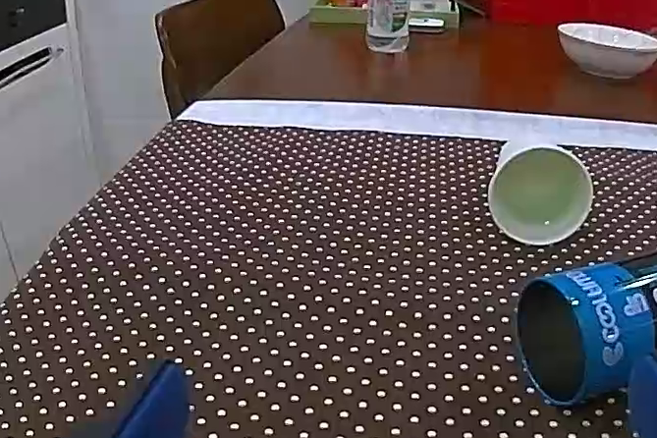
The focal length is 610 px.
Checking: how far is the white bowl from my camera right now? Answer in meters. Reply in plain English. Looks like 0.832 metres.
Between the white paper cup seen at <540, 191> and the white bowl seen at <611, 53>, how far is it? Answer in meters. Reply in plain English. roughly 0.493 metres
Would the white paper cup seen at <540, 191> go between two walls 0.2 metres apart? Reply YES or NO. YES
Looking at this photo, what's the depth of the white paper cup seen at <540, 191>? Answer in meters. Reply in plain English. 0.433 metres, roughly.
